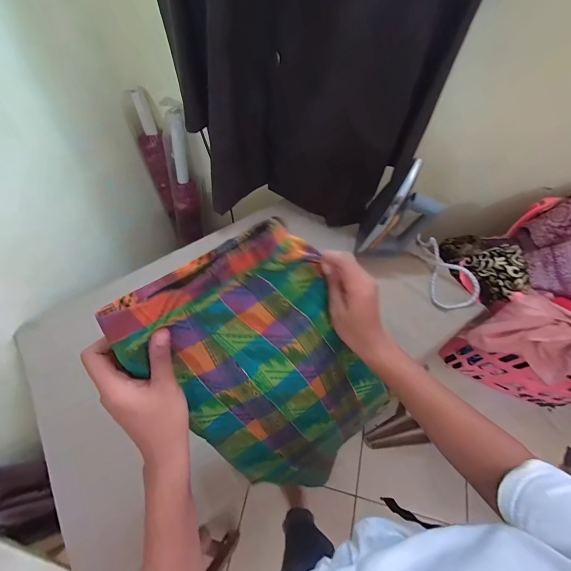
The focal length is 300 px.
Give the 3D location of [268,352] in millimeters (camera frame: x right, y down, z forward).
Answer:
(-19, 73, 326)

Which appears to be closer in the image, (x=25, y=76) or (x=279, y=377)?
(x=279, y=377)

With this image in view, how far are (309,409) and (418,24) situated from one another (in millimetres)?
516

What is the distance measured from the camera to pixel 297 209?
715 mm

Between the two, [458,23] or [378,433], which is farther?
[378,433]

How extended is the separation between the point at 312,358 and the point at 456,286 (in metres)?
0.409

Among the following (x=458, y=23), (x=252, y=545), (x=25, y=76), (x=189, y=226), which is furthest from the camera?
(x=252, y=545)

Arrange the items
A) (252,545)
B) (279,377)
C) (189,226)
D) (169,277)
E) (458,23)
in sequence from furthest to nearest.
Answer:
(252,545) > (189,226) > (458,23) > (279,377) > (169,277)

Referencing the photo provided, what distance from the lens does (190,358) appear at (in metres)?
0.295

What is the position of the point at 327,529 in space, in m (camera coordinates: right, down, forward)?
(0.146, 0.849, 1.039)

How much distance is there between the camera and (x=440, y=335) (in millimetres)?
579

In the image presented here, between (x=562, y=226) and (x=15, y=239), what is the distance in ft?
3.558

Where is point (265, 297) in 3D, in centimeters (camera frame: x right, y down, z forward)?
(-2.1, 1.3, 31.0)

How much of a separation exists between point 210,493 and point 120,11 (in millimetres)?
1417

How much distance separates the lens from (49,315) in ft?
2.071

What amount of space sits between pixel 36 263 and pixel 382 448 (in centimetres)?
126.6

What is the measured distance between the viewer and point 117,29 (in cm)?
64.6

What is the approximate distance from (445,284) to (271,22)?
53.9cm

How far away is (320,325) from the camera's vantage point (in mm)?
348

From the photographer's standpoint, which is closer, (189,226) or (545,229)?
(545,229)

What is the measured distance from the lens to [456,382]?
910 millimetres

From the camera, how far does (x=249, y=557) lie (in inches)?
41.10

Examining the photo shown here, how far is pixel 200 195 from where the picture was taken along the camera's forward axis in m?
0.895
